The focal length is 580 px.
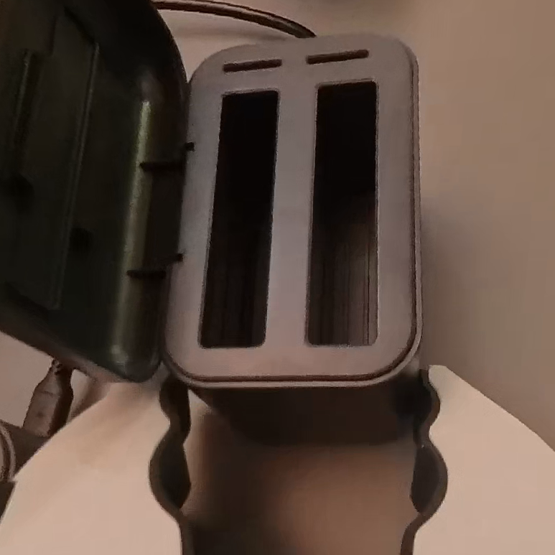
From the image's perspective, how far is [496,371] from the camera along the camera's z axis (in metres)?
0.141

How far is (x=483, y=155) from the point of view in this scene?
17.2 cm

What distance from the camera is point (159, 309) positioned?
11.5cm

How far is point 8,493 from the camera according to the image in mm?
84

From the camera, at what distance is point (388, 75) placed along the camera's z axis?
12.4cm

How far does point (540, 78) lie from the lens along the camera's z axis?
18.0cm

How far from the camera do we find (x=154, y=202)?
12.2 cm

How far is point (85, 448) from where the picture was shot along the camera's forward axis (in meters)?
0.095
